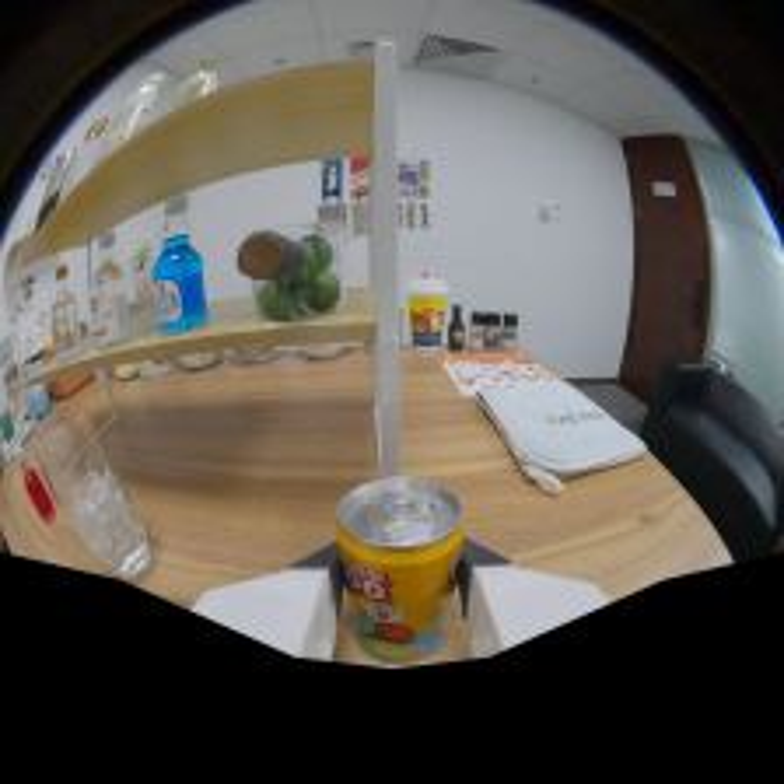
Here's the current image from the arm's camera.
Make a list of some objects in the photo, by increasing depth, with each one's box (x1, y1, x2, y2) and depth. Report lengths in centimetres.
1. glass jar of limes: [242, 224, 346, 322], 14.6 cm
2. blue liquid bottle: [150, 196, 206, 336], 14.8 cm
3. wooden shelf: [28, 287, 378, 385], 17.7 cm
4. white zippered pouch: [476, 382, 648, 494], 31.1 cm
5. spice jar: [469, 312, 486, 350], 62.1 cm
6. small dark bottle: [448, 304, 466, 350], 62.7 cm
7. spice jar: [483, 312, 500, 350], 62.8 cm

